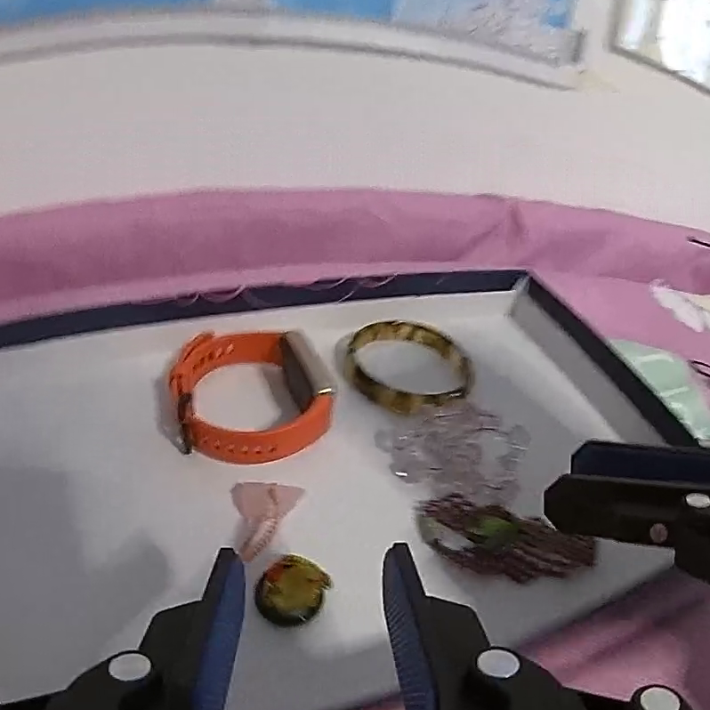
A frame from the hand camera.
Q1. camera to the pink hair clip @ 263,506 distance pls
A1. 19.0 cm.

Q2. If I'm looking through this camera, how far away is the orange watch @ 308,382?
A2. 21.4 cm.

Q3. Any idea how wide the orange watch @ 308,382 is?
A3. 6.1 cm.

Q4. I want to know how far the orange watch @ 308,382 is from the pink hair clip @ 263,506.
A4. 5.3 cm.

